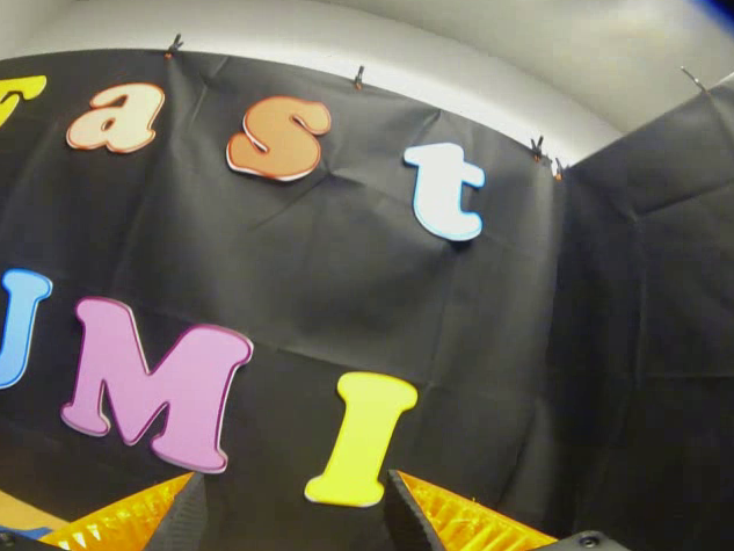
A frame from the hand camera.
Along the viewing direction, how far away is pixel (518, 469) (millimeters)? About 710 millimeters
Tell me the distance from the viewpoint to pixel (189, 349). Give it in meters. About 0.576 meters
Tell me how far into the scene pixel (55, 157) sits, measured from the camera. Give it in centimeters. About 54.7 centimeters
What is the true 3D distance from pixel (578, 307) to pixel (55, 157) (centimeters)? About 123.9 centimeters
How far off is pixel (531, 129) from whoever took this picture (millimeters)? About 1054 millimeters
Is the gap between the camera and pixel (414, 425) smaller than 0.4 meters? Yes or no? No
